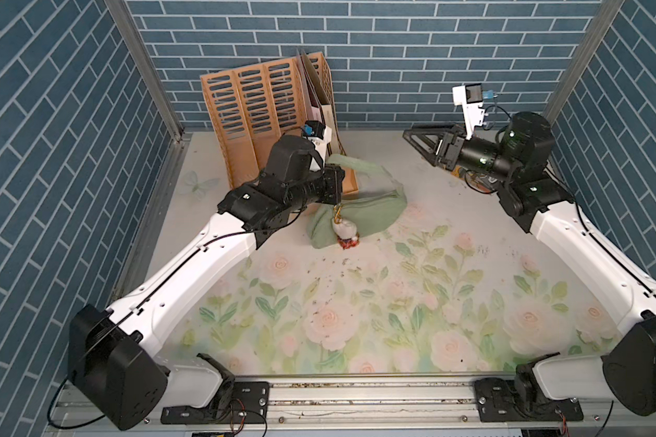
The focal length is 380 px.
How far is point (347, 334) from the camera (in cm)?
83.8
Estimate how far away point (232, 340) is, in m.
0.830
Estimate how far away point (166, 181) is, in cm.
114.0
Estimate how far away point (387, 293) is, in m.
0.898
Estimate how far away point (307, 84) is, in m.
0.905
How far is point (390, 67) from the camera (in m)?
1.091
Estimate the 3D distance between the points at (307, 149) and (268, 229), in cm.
13.1
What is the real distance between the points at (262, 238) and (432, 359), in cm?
50.3
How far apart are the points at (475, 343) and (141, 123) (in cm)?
101.7
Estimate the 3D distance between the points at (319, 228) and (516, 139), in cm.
44.4
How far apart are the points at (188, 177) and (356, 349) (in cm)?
66.6
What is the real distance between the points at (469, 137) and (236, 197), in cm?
38.4
